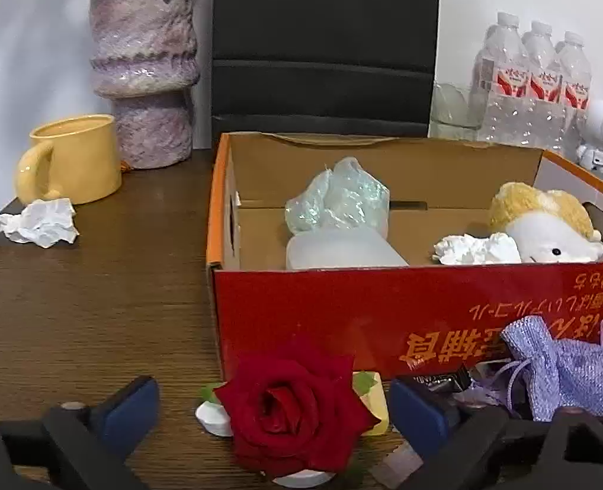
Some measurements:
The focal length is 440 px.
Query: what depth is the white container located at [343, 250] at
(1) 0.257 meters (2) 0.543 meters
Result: 1
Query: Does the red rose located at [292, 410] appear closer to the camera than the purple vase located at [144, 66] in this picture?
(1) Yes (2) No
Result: 1
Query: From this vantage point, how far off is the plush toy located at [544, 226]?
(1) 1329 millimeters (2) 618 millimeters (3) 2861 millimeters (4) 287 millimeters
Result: 4
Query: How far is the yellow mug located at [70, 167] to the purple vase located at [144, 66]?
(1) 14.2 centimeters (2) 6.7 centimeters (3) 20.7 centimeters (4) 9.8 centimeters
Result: 1
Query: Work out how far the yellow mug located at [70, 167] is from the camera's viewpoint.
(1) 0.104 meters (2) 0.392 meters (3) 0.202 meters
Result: 2
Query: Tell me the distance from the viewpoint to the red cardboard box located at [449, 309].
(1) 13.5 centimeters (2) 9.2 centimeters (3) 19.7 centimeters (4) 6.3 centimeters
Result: 3
